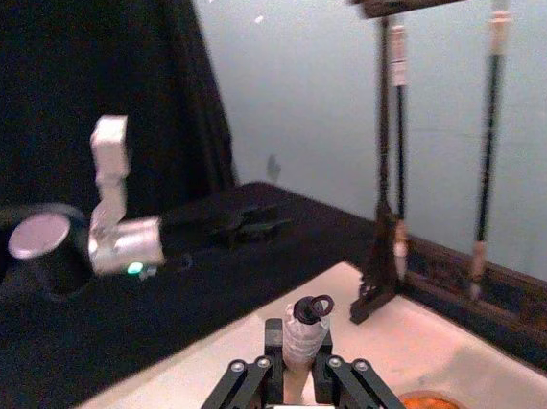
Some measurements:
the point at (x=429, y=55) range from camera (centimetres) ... 49.0
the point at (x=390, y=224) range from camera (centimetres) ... 41.5
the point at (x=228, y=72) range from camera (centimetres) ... 94.2
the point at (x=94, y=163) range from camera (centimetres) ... 89.4
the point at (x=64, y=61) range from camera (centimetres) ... 81.9
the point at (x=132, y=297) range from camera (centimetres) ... 58.6
